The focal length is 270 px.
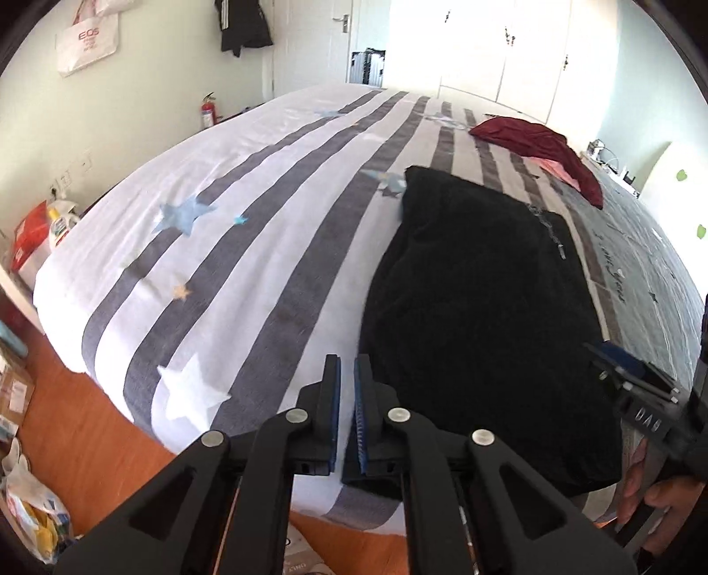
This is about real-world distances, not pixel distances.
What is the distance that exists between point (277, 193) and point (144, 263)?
195 millimetres

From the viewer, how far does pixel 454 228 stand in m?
0.23

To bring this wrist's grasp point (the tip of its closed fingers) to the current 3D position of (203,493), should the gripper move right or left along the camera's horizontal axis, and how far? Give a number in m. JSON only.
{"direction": "left", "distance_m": 0.032}

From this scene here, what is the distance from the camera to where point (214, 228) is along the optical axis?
0.29 m

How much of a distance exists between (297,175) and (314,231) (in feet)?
0.46

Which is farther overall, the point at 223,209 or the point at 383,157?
the point at 383,157

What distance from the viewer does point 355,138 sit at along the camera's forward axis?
49.8 centimetres

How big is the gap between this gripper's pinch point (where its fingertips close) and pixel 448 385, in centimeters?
7.6

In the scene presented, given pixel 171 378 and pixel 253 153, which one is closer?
pixel 171 378

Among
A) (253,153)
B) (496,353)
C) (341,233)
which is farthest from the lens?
(253,153)

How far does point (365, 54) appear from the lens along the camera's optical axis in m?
1.44

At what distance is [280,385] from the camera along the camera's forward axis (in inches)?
7.26

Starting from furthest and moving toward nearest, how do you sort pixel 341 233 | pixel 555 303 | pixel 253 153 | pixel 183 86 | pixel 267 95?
pixel 267 95, pixel 183 86, pixel 253 153, pixel 341 233, pixel 555 303

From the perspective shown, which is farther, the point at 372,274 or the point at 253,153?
the point at 253,153

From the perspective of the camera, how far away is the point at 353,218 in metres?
0.31

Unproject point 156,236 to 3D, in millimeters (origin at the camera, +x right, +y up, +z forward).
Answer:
(-241, 64, 277)

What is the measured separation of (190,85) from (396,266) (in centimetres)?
228.3

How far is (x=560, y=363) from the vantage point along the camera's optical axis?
0.551 ft

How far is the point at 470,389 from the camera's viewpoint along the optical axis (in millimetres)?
156

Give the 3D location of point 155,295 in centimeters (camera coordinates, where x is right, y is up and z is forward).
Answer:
(-19.0, -0.8, 22.1)

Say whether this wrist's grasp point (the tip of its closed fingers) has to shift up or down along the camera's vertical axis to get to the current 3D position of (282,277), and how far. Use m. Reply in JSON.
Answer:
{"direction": "up", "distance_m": 0.044}

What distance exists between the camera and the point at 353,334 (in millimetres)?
216

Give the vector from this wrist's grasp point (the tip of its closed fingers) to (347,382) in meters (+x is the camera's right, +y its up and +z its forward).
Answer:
(0.000, -0.035, 0.058)

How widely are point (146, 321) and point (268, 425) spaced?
21.4 centimetres

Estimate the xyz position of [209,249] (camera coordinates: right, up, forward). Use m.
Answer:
(-0.149, 0.042, 0.265)

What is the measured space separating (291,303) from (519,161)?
0.69 meters

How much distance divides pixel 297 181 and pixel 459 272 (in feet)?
0.88
